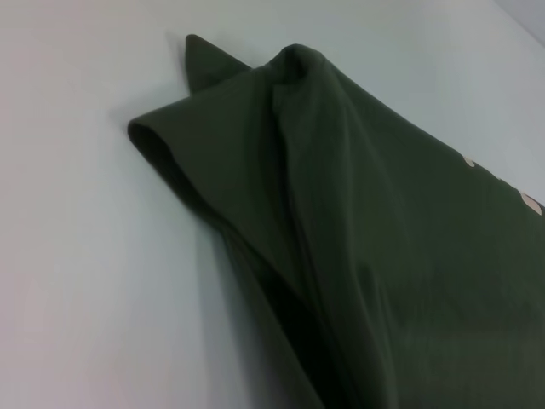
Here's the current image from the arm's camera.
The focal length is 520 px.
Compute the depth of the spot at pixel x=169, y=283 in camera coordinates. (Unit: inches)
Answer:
About 7.5 in
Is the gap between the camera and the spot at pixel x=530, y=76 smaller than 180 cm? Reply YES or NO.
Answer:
YES
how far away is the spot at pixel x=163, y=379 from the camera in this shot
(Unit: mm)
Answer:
About 171 mm
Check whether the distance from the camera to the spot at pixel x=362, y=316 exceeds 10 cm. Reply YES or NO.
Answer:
YES
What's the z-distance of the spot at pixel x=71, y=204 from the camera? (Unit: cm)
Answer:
About 18.4 cm
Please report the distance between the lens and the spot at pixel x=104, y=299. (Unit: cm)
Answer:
About 17.3 cm
